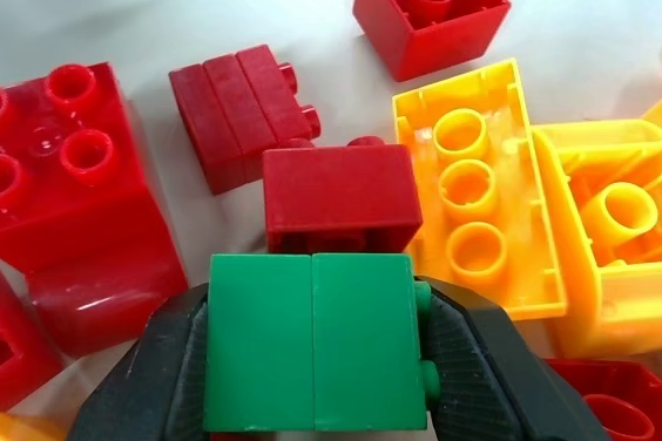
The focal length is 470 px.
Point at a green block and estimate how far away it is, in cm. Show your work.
Location: (259, 345)
Edges: (258, 255), (258, 429)
Apparent size = 429 - 255 = 174 px
Physical size ≈ 3.1 cm
Depth = focal length · physical size / apparent size = 470 · 3.1 / 174 = 8.4 cm
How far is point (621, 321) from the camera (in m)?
0.092
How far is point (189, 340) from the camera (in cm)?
7.3
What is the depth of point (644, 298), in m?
0.094
